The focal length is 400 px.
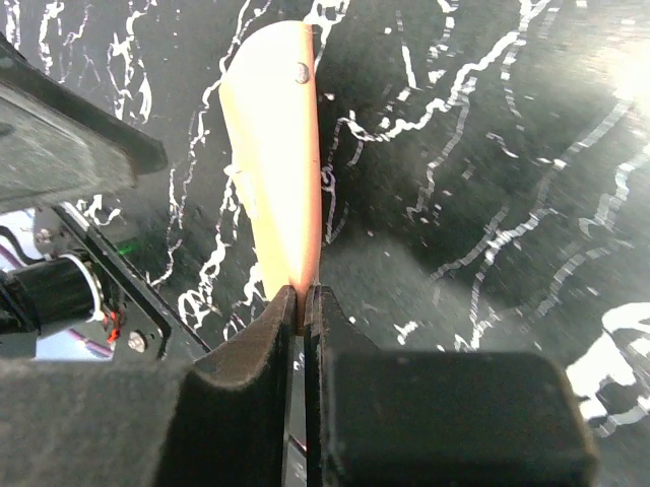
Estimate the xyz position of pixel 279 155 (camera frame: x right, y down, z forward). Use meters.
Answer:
(-0.015, -0.031, 0.134)

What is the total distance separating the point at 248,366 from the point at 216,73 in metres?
0.201

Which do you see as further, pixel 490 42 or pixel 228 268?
pixel 228 268

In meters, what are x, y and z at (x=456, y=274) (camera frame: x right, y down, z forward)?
(0.061, 0.013, 0.185)

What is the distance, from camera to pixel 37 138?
0.399 ft

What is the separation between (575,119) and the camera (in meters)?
0.145

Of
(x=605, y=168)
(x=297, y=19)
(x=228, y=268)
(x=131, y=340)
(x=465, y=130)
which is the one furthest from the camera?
(x=131, y=340)

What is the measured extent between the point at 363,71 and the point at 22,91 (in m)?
0.130

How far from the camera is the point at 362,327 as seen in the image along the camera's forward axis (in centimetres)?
22.2

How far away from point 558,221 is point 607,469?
0.112m

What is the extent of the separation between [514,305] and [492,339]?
0.020 m

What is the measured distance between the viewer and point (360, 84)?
0.608 feet

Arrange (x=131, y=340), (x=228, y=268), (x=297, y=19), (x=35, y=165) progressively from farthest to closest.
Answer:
(x=131, y=340), (x=228, y=268), (x=297, y=19), (x=35, y=165)

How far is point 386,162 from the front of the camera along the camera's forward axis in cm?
18.9

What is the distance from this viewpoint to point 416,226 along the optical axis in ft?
0.621

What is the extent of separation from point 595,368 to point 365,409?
0.172 meters

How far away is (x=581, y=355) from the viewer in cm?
16.6

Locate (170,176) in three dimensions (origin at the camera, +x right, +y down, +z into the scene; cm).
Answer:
(-10.7, -4.9, 27.5)

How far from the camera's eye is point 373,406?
0.035 meters

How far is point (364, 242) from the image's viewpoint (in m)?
0.207

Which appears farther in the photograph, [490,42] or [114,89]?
[114,89]

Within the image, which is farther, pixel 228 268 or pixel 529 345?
pixel 228 268

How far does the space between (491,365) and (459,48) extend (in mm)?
158
